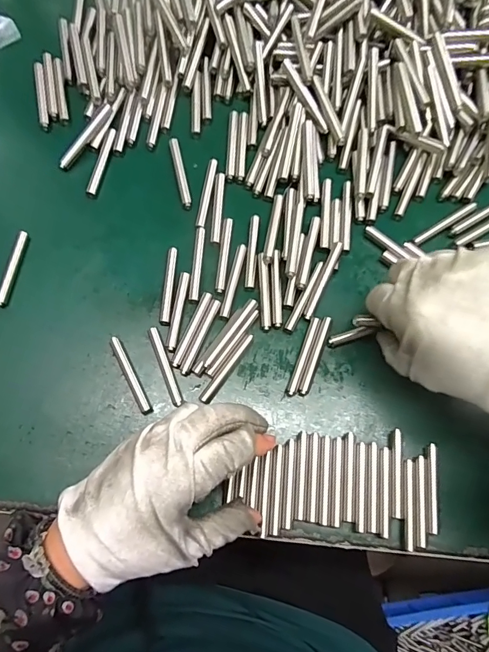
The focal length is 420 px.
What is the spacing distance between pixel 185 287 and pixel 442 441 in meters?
0.211

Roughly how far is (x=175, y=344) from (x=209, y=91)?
21.5 centimetres

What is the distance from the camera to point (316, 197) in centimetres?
34.4

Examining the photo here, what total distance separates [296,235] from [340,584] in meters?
0.411

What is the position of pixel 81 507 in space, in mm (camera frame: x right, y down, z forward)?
(-95, 105, 222)

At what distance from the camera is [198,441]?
23.1 cm

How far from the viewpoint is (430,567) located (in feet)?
2.766

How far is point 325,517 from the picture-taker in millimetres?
254

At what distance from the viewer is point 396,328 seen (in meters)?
0.249

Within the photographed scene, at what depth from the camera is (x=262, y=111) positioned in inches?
14.58

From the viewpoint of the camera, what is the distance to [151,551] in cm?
20.8

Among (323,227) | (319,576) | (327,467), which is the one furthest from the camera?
(319,576)

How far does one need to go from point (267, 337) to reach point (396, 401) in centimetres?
10.1

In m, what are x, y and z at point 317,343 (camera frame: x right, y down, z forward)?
(0.051, 0.016, 0.300)

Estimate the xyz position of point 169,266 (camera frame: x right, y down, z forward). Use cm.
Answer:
(-5.6, -4.0, 31.9)

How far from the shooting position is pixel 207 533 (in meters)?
0.219

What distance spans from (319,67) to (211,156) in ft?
0.361

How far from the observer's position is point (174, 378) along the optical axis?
0.291 meters

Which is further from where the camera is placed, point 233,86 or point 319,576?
point 319,576

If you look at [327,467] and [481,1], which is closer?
[327,467]

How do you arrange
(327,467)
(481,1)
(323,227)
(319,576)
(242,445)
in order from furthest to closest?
(319,576), (481,1), (323,227), (327,467), (242,445)

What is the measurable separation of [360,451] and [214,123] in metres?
0.281

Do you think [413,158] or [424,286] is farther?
[413,158]
